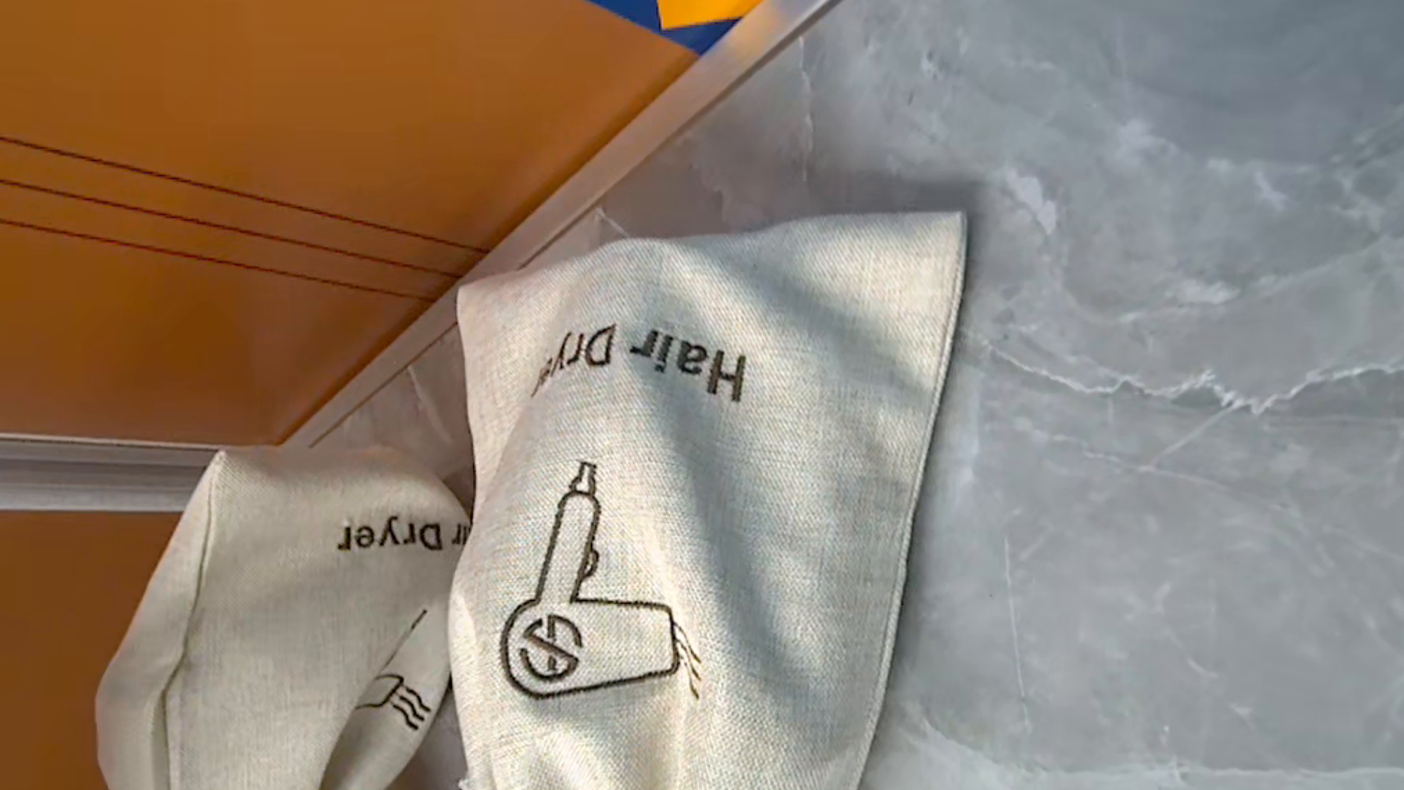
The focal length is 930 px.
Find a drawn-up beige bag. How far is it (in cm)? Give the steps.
Pixel: (705, 388)
Opposite edges: (453, 609), (895, 619)
Span in the image = √((895 − 453)² + (619 − 609)²) = 442 px
Real span ≈ 13.9 cm
Distance = focal length × real span / span in the image = 930 × 13.9 / 442 = 29.2 cm
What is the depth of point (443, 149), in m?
0.452
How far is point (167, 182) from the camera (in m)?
0.442
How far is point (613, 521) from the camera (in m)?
0.276
